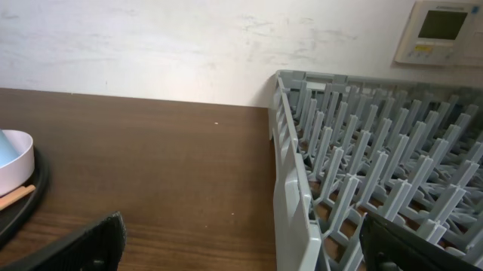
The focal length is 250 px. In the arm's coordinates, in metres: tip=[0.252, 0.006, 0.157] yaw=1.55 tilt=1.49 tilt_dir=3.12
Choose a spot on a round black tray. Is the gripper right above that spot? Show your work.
Round black tray: pixel (16, 214)
Spot straight below the gripper: below the image
Error right in the image: about -0.258 m
Error up in the image: about 0.137 m
Image right, in the arm's axes = (cos(yaw), sin(yaw)) = (cos(1.55), sin(1.55)) = (0.021, 1.000)
Image up, in the arm's axes = (-sin(yaw), cos(yaw)) = (-1.000, 0.021)
Move = error right * image right + error up * image up = -0.258 * (0.021, 1.000) + 0.137 * (-1.000, 0.021) = (-0.142, -0.255) m
Target = tip + move = (0.252, 0.006) + (-0.142, -0.255) = (0.110, -0.249) m
Length of the move = sqrt((-0.142)^2 + (-0.255)^2) = 0.292 m
Lined up (within 0.02 m)? 0.292 >= 0.02, so no
